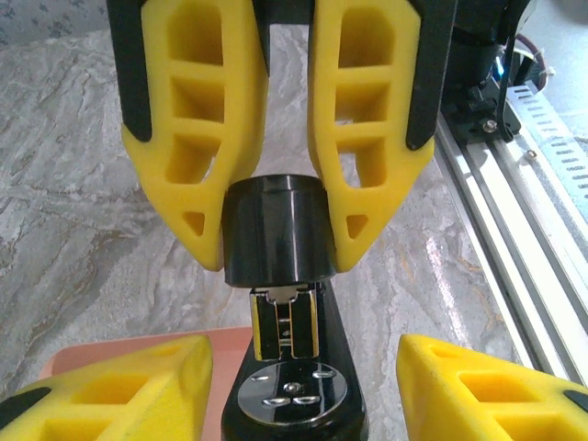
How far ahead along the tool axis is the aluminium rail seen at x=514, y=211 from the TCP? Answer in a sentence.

The fingertips would draw level with the aluminium rail seen at x=514, y=211 after a forward move of 24.9 centimetres.

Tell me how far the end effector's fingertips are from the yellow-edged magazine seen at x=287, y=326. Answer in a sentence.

The yellow-edged magazine seen at x=287, y=326 sits 1.0 centimetres from the gripper's fingertips.

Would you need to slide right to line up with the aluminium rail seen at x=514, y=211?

yes

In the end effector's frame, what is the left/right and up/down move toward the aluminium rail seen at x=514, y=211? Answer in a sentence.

The in-plane displacement from the gripper axis to the aluminium rail seen at x=514, y=211 amounts to 20.4 centimetres to the right and 6.9 centimetres down.

